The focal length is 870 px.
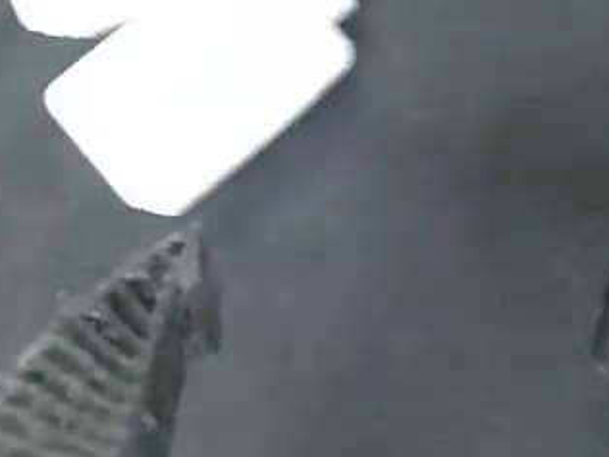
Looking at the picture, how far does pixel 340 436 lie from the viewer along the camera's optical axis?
0.20 meters

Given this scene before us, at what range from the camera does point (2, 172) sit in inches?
7.44

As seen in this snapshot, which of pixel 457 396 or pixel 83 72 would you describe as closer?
pixel 83 72

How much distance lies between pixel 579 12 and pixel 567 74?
1.3 centimetres

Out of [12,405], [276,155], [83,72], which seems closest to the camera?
[12,405]

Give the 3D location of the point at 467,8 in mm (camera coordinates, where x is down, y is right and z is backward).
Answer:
(-47, 35, -183)

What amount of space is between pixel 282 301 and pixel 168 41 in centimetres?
6.3

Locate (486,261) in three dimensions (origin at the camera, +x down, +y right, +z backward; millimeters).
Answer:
(7, 39, -192)

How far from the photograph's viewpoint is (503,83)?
18.6 centimetres

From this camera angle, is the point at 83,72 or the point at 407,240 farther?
the point at 407,240

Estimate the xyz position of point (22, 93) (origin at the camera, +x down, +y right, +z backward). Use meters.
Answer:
(-0.029, -0.061, -0.186)

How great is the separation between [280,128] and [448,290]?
0.05 m

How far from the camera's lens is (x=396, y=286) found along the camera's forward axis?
193 mm

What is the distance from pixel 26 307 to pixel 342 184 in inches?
2.93

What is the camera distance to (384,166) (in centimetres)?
18.9

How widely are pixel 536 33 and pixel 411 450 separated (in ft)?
0.31

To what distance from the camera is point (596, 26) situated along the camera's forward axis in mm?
184

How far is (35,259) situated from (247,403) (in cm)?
5.6

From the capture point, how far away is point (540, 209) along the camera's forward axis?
7.48 inches

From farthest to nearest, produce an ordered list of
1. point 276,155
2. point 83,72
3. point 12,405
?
point 276,155
point 83,72
point 12,405

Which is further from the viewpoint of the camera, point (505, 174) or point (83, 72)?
point (505, 174)

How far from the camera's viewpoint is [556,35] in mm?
184

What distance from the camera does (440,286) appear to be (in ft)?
0.63
